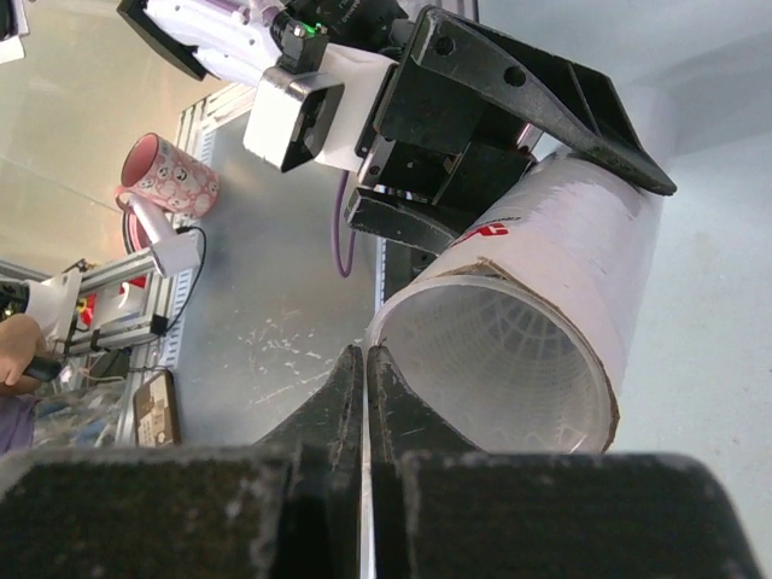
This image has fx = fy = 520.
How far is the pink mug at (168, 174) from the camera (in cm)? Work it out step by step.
True span ≈ 13.2 cm
Edge pixels: (122, 170), (217, 179)
Span in the image = √((217 − 122)² + (179 − 170)²) = 95 px
Distance = focal length × true span / span in the image = 520 × 13.2 / 95 = 72.3 cm
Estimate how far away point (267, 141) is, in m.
0.229
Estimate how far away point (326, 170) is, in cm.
67.4
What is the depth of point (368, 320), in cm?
55.4
